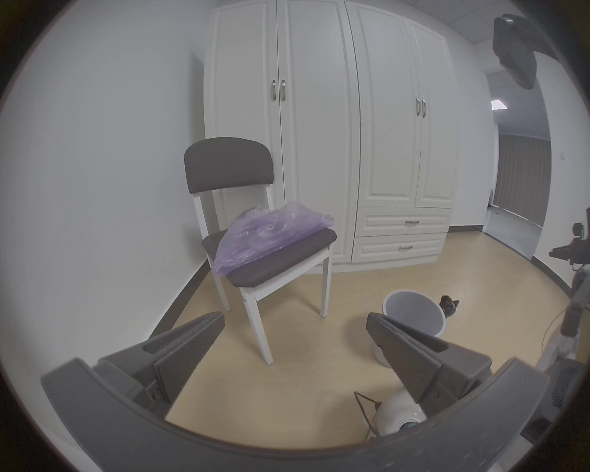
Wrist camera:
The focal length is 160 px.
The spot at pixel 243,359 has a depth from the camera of 522 millimeters.
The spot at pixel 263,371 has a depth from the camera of 482 millimeters.
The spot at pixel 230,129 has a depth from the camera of 672 millimeters.
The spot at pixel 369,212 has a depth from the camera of 859 millimeters.
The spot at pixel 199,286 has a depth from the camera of 940 millimeters.
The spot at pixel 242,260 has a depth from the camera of 354 millimeters.
